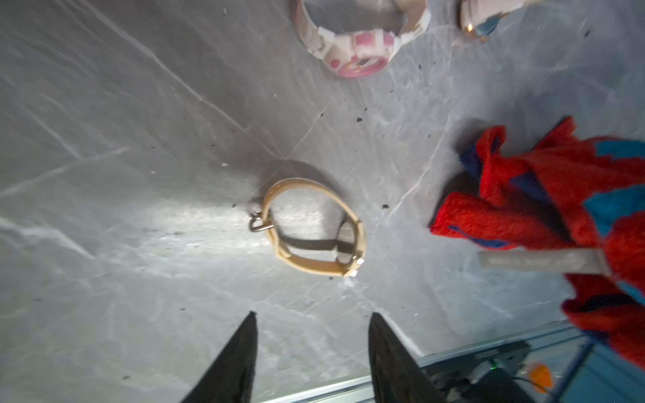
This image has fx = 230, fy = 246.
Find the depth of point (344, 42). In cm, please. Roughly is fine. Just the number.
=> 10
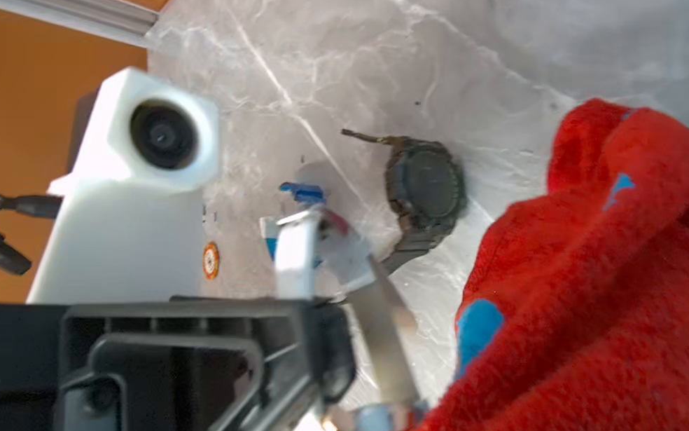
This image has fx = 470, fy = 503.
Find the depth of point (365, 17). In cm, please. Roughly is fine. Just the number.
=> 38
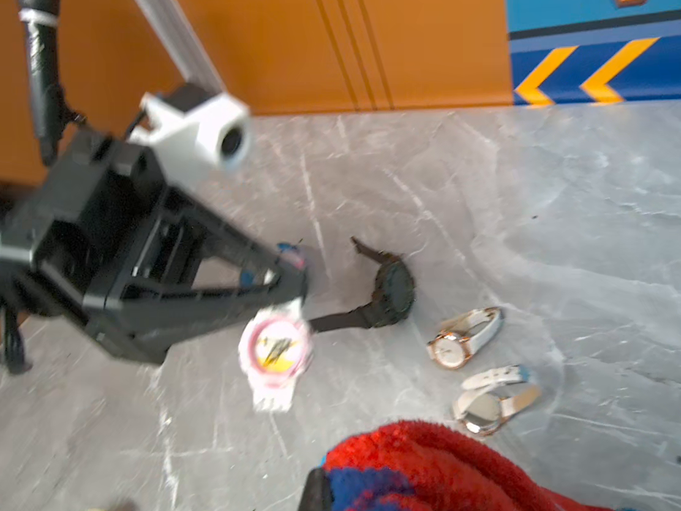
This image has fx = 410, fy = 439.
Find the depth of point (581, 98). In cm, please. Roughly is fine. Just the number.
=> 52
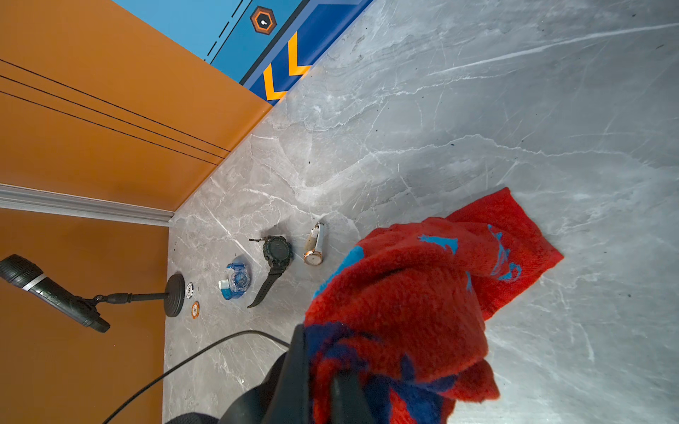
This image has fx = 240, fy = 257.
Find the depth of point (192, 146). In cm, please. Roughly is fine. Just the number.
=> 65
